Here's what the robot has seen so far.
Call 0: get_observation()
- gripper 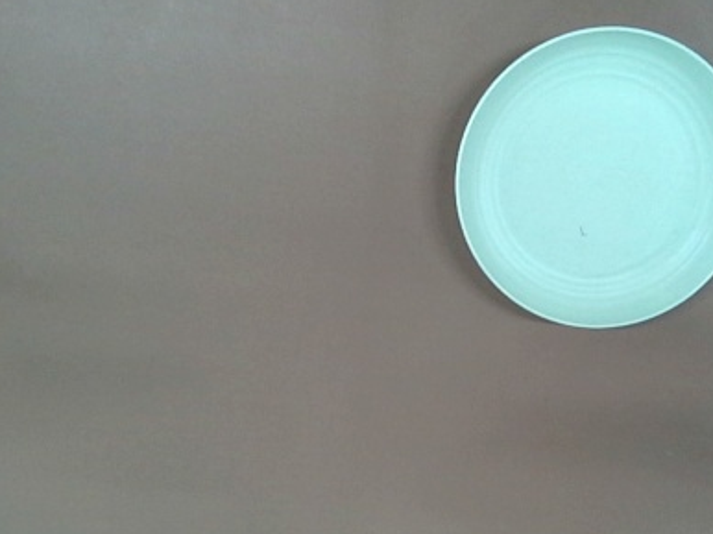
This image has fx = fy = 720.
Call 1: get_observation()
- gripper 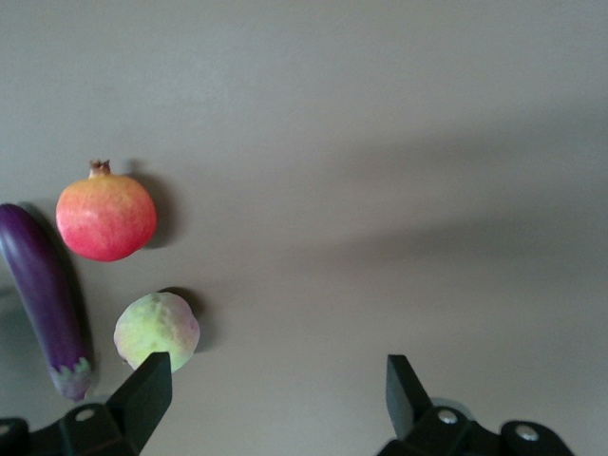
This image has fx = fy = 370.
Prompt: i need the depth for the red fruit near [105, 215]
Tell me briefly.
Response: 29.0 centimetres or so.

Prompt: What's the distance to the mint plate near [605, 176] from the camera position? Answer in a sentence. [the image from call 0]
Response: The depth is 54.2 centimetres.

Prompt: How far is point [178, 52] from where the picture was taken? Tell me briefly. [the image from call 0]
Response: Looks like 57.5 centimetres.

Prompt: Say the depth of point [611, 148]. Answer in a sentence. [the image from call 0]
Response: That's 53.8 centimetres.

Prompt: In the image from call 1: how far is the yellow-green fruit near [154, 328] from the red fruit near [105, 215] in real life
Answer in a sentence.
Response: It's about 11.1 centimetres.

